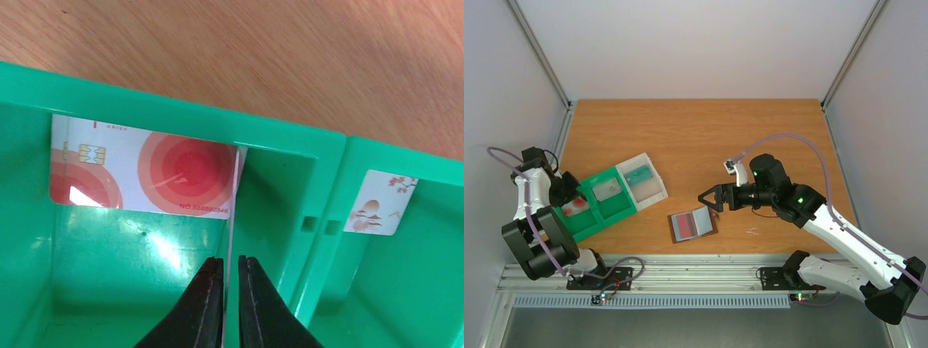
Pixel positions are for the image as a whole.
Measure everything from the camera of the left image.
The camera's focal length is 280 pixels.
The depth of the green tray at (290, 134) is 9.3 cm.
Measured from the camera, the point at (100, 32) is 13.8 cm away.
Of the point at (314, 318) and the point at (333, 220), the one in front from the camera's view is the point at (333, 220).
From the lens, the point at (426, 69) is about 18.7 cm away.
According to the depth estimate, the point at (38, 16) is 13.0 cm from the camera.
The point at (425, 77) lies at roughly 18.9 cm from the camera.
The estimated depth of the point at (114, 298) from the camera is 18.5 cm.
